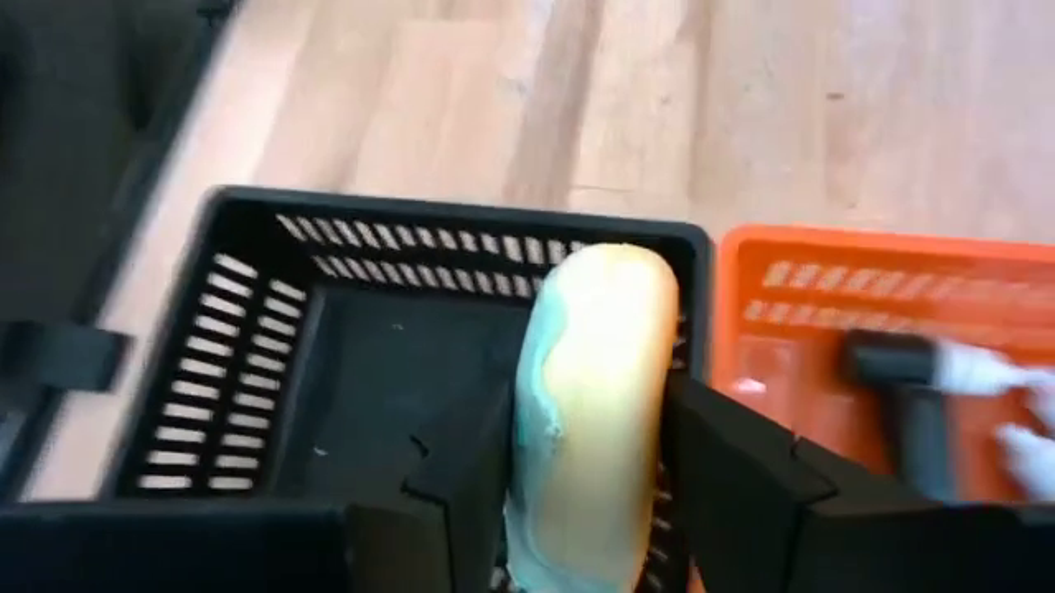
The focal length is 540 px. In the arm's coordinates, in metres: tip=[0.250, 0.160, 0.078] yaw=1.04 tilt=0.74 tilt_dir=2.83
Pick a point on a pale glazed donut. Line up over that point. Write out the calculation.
Pale glazed donut: pixel (597, 396)
Spot straight below the gripper: (583, 393)
Error right in the image ≈ 0.005 m
Error up in the image ≈ -0.004 m
Image right, in the arm's axes = (cos(yaw), sin(yaw)) = (cos(1.04), sin(1.04)) = (0.506, 0.862)
Image up, in the arm's axes = (-sin(yaw), cos(yaw)) = (-0.862, 0.506)
Move = error right · image right + error up · image up = 0.005 · (0.506, 0.862) + (-0.004) · (-0.862, 0.506) = (0.006, 0.002) m
Target = tip + move = (0.250, 0.160) + (0.006, 0.002) = (0.256, 0.162) m
Distance to move = √(0.006² + 0.002²) = 0.006 m
Lined up before moving (within 0.02 m)? 0.006 < 0.02, so yes
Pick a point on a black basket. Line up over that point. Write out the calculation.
Black basket: pixel (355, 371)
Spot straight below the gripper: (583, 393)
Error right in the image ≈ -0.091 m
Error up in the image ≈ 0.024 m
Image right, in the arm's axes = (cos(yaw), sin(yaw)) = (cos(1.04), sin(1.04)) = (0.506, 0.862)
Image up, in the arm's axes = (-sin(yaw), cos(yaw)) = (-0.862, 0.506)
Move = error right · image right + error up · image up = -0.091 · (0.506, 0.862) + 0.024 · (-0.862, 0.506) = (-0.067, -0.066) m
Target = tip + move = (0.250, 0.160) + (-0.067, -0.066) = (0.183, 0.094) m
Distance to move = √((-0.067)² + (-0.066)²) = 0.094 m
Lined up before moving (within 0.02 m)? 0.094 ≥ 0.02, so no
